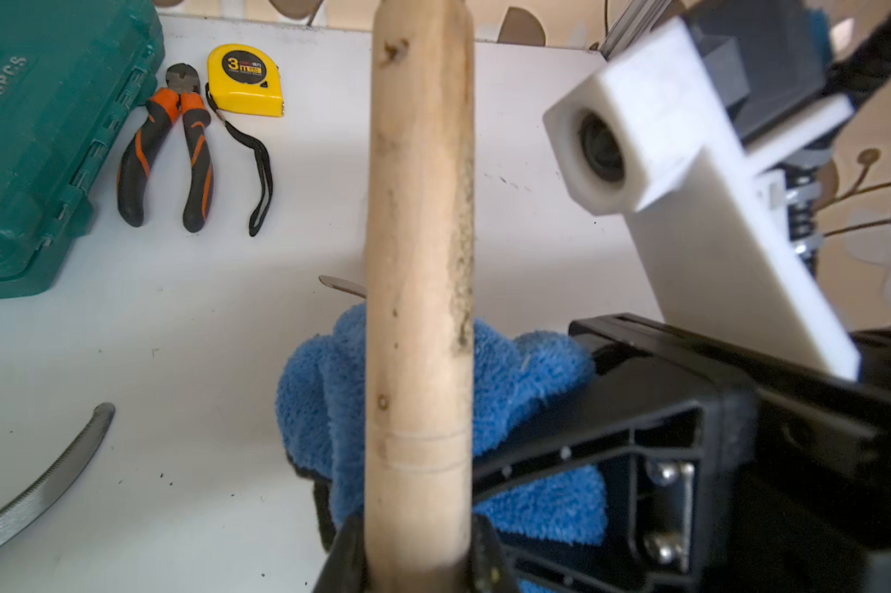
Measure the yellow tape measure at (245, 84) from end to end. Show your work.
Physical size ≈ 5.4 cm
Edges: (245, 46), (245, 113)
Size in pixels = 113 − 46 = 67 px
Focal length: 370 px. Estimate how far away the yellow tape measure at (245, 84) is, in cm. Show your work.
Depth = focal length × physical size ÷ size in pixels = 370 × 5.4 ÷ 67 = 29.8 cm
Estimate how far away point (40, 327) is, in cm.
22.0
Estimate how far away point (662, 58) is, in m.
0.081
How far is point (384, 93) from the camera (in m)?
0.066
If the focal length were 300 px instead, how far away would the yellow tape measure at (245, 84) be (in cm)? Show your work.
Depth = focal length × physical size ÷ size in pixels = 300 × 5.4 ÷ 67 = 24.2 cm
